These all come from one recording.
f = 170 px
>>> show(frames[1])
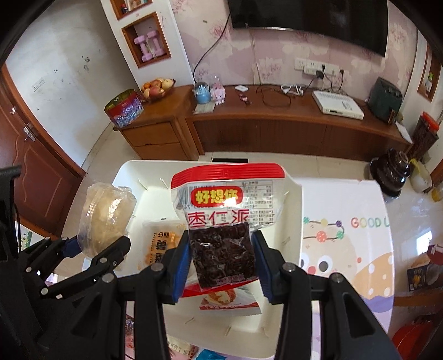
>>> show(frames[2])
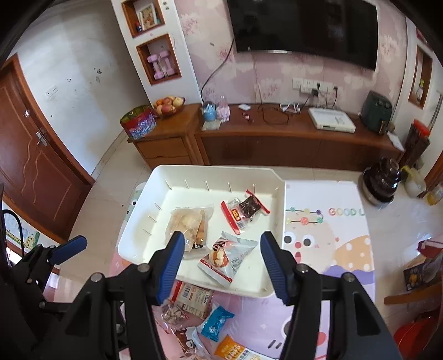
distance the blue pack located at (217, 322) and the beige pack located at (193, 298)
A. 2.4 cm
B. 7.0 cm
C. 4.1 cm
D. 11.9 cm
B

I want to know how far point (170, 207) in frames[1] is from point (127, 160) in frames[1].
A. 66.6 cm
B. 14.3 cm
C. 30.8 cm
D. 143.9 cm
D

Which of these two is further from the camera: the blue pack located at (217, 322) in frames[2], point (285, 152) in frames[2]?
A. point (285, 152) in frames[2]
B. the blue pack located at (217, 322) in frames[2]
A

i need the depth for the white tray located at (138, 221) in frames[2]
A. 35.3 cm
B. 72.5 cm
A

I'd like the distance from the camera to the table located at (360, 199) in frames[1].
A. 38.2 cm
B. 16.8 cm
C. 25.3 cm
C

